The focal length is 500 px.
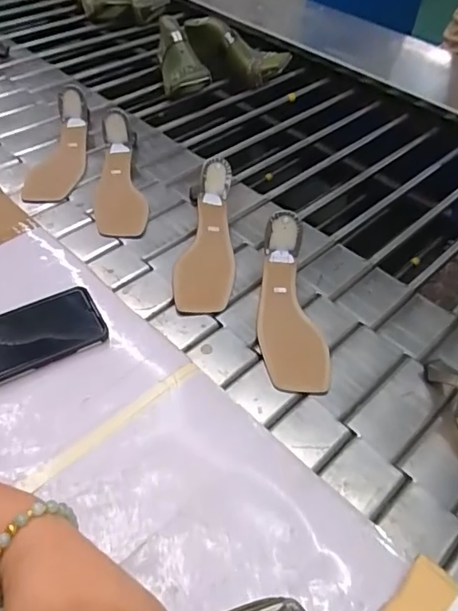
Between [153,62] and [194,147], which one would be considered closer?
[194,147]

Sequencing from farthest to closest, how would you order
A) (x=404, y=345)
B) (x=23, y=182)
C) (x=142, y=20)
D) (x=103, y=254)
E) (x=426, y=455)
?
(x=142, y=20), (x=23, y=182), (x=103, y=254), (x=404, y=345), (x=426, y=455)

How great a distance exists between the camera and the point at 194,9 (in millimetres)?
1093

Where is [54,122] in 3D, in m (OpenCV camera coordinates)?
(-0.291, -0.306, 0.832)

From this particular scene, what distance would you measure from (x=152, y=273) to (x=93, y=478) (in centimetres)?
29.3

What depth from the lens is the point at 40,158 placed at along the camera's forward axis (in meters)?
0.788

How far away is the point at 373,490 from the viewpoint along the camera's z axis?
466 millimetres

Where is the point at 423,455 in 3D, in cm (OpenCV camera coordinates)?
(19.1, 14.7, 49.2)

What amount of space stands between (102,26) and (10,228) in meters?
0.773

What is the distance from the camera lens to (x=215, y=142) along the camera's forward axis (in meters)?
0.865

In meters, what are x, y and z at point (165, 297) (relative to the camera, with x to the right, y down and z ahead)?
(-0.077, -0.009, 0.605)

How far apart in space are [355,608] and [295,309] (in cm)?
31.8

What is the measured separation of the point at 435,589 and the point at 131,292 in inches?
16.93

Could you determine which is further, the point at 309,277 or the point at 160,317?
the point at 309,277

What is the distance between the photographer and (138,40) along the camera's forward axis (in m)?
1.124

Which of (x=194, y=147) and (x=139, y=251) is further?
(x=194, y=147)

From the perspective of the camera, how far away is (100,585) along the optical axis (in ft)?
0.799

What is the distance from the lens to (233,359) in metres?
0.556

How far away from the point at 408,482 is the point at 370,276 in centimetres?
27.3

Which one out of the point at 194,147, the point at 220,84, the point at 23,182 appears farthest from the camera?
the point at 220,84

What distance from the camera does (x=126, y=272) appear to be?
2.082 ft

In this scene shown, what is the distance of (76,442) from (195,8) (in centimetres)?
101.4

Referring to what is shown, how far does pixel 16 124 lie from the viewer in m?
0.833
